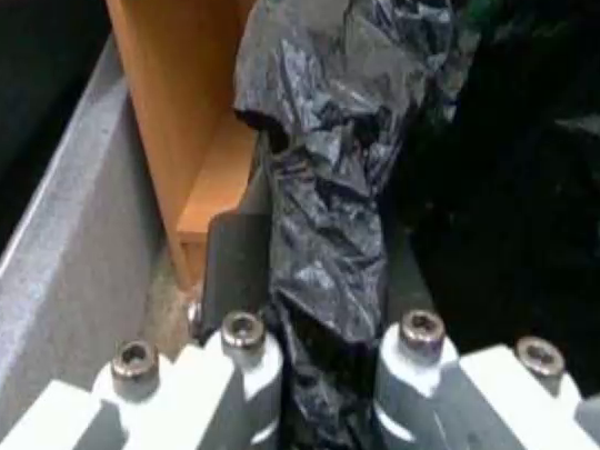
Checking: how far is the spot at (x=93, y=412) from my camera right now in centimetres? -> 8.1 centimeters from the camera.
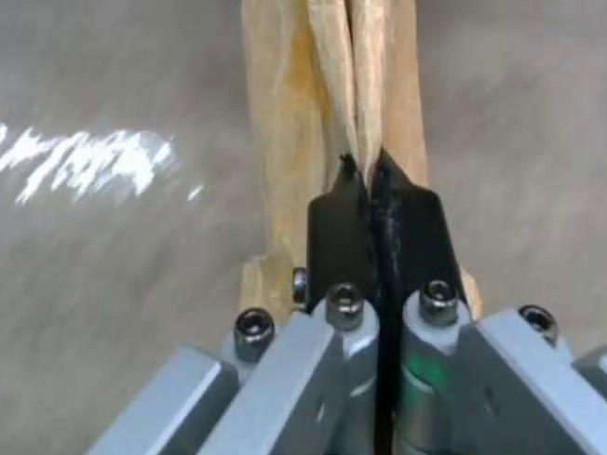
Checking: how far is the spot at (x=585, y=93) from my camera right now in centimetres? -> 48.7 centimeters from the camera.
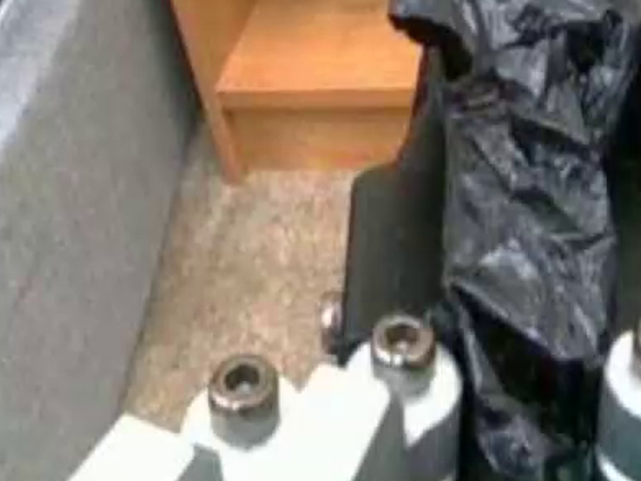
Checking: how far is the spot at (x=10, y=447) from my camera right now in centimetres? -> 42.4 centimeters from the camera.
